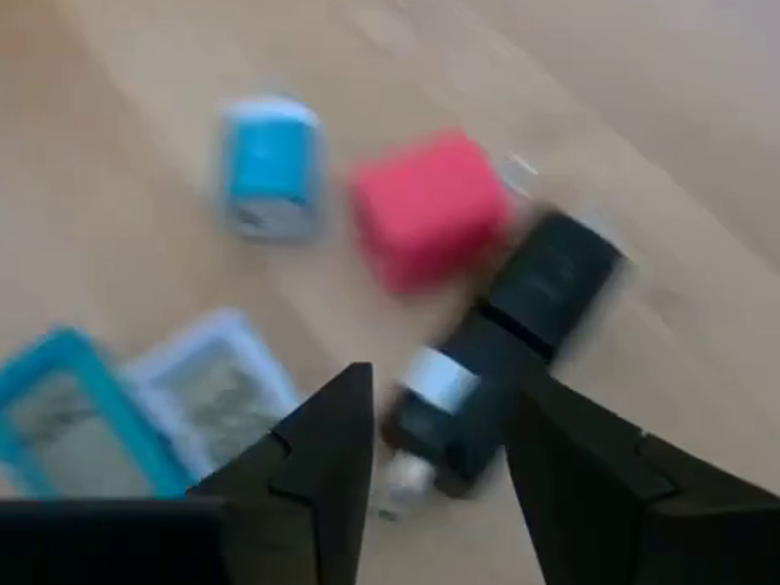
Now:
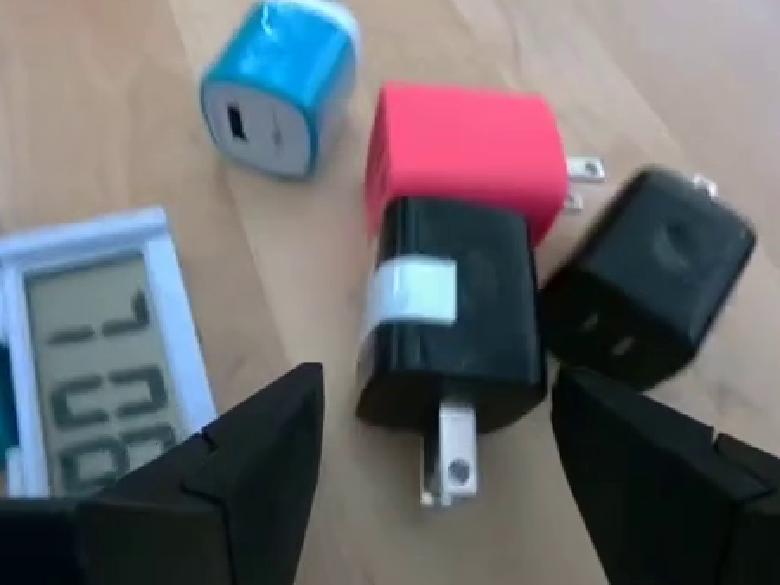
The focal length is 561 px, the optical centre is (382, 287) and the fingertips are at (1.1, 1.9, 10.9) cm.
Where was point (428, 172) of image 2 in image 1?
[409, 232]
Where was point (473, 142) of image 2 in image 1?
[431, 195]
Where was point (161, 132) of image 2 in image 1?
[190, 231]
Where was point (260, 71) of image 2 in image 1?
[262, 183]
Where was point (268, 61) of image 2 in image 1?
[265, 173]
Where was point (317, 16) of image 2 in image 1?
[286, 122]
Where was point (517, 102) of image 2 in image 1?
[449, 148]
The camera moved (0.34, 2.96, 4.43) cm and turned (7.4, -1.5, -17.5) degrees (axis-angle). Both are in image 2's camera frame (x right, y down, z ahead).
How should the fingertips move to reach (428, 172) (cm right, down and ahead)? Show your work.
Match in image 1: (409, 232)
Lens distortion: small
With the camera's turn undone = (409, 232) rotated by (-7.4, 1.5, 17.5) degrees = (428, 316)
Parallax in y = 316 - 172 = 144 px
Pixels from centre = 316 - 287 = 29 px
Depth = (focal length * move down - pixels from centre * move ahead) / parallax = (561 * 2.96 - 29 * 4.43) / 144 = (1660.56 - 128.47) / 144 = 1532.09 / 144 = 10.6 cm
Right of the camera = (x - centre x) * depth / focal length = (428 - 382) * 10.6 / 561 = 0.9 cm
Down from the camera = (y - centre y) * depth / focal length = (172 - 287) * 10.6 / 561 = -2.2 cm
From the fingertips = (right, down, depth) - fingertips = (0.9, -2.2, 10.6) - (1.1, 1.9, 10.9) = (-0.2, -4.1, -0.3) cm
Between the fingers? no
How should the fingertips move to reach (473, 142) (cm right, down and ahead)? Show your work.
Match in image 1: (431, 195)
Lens distortion: small
With the camera's turn undone = (431, 195) rotated by (-7.4, 1.5, 17.5) degrees = (459, 288)
Parallax in y = 288 - 142 = 146 px
Pixels from centre = 288 - 287 = 1 px
Depth = (focal length * move down - pixels from centre * move ahead) / parallax = (561 * 2.96 - 1 * 4.43) / 146 = (1660.56 - 4.43) / 146 = 1656.13 / 146 = 11.3 cm
Right of the camera = (x - centre x) * depth / focal length = (473 - 382) * 11.3 / 561 = 1.8 cm
Down from the camera = (y - centre y) * depth / focal length = (142 - 287) * 11.3 / 561 = -2.9 cm
From the fingertips = (right, down, depth) - fingertips = (1.8, -2.9, 11.3) - (1.1, 1.9, 10.9) = (0.7, -4.8, 0.4) cm
Between the fingers? no
